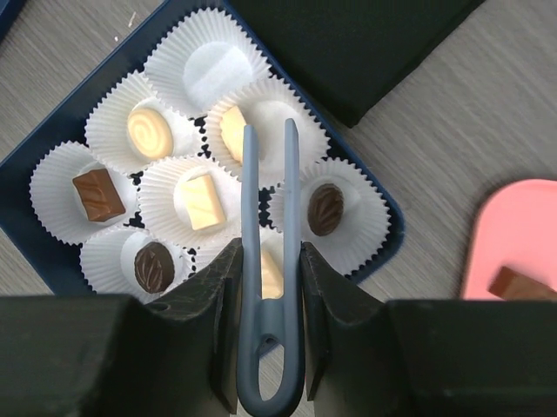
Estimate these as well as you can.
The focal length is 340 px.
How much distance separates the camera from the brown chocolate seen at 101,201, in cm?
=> 23.1 centimeters or so.
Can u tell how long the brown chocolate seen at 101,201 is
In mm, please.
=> Maybe 35 millimeters.
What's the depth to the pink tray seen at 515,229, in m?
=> Maybe 0.222 meters.
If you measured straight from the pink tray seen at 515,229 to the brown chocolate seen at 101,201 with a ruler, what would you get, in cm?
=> Just about 27.8 centimeters.
